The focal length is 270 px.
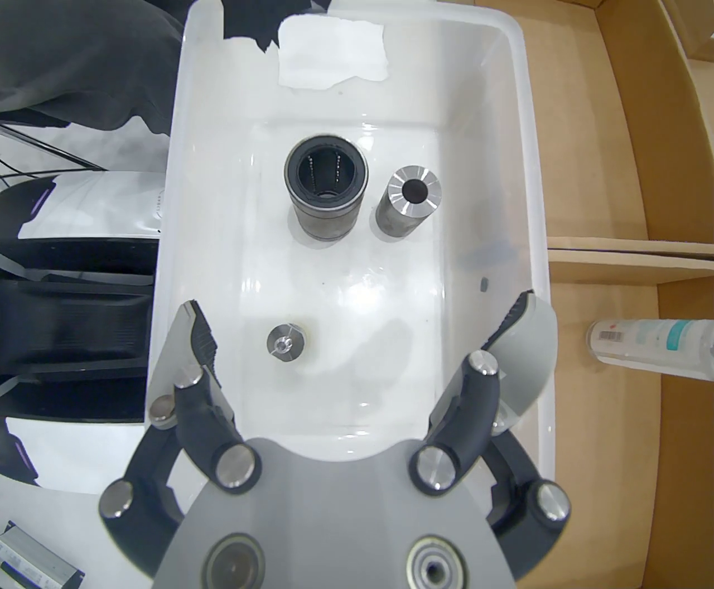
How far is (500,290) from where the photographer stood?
0.161 metres

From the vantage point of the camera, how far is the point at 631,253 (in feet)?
0.566

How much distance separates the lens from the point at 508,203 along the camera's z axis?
154 mm

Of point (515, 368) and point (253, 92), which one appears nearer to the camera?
point (515, 368)

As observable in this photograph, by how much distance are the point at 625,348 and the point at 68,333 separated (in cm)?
77.5

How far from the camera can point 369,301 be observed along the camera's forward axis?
22.5 centimetres

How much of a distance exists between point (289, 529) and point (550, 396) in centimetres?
13.6

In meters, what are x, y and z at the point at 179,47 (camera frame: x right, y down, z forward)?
(-0.242, -0.334, 0.350)

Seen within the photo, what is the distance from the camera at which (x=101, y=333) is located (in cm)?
47.9

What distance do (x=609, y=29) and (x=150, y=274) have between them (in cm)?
87.1

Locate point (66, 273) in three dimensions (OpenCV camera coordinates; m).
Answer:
(-0.608, -0.020, 0.534)

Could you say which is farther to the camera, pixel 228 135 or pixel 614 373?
pixel 614 373

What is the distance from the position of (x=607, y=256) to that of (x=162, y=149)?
3.566 ft

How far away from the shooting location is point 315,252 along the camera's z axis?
226 millimetres

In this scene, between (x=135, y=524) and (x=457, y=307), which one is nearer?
(x=135, y=524)

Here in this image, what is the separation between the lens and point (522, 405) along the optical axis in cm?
8.3

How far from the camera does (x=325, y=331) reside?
22.1 cm

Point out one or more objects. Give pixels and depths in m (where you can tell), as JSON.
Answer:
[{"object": "silver slotted sleeve", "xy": [409, 201], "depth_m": 0.192}, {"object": "black linear bearing", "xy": [326, 187], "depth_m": 0.216}, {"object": "small white bottle", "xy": [652, 341]}, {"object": "small silver stud", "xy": [286, 342], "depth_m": 0.167}]
